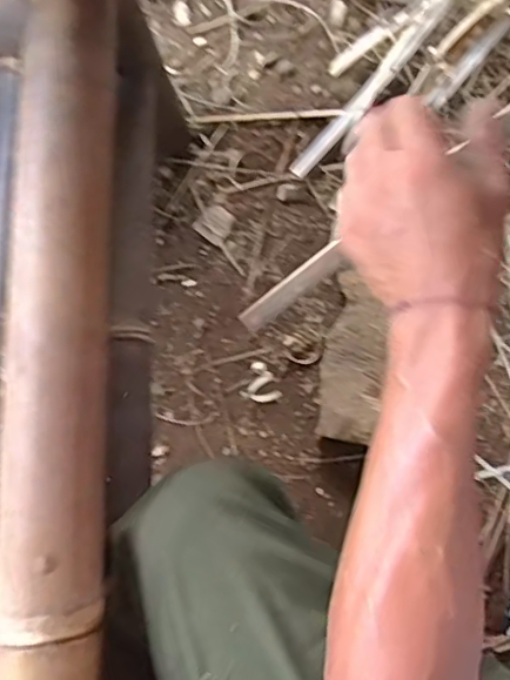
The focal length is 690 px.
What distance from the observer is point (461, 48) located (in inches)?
31.33

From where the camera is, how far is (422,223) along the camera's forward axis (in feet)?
1.09

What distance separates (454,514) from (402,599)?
0.147 feet

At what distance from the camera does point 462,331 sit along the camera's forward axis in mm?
331

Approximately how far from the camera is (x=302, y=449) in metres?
0.77

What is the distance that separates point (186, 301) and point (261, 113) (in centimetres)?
24.9

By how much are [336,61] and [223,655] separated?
65.4 centimetres

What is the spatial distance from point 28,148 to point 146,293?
1.095 feet

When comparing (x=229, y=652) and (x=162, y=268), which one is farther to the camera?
(x=162, y=268)

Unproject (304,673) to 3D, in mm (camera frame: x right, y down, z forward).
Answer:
(32, 202, 447)

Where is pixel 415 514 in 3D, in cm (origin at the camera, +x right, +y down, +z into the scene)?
(7.6, 8.1, 32.8)

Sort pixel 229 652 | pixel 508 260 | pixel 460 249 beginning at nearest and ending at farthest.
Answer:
pixel 460 249 → pixel 229 652 → pixel 508 260

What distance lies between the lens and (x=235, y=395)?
0.79m

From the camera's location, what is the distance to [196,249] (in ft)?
2.72

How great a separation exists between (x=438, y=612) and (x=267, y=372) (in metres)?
0.48

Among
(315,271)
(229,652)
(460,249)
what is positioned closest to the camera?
(460,249)

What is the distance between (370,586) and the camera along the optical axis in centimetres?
33.2

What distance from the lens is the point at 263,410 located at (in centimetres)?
78.9

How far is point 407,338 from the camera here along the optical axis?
34.5cm

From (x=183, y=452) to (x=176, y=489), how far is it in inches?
11.88

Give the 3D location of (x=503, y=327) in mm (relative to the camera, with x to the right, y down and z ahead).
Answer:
(280, -14, 755)

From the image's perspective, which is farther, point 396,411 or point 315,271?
point 315,271

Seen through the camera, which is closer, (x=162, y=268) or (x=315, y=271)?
(x=315, y=271)
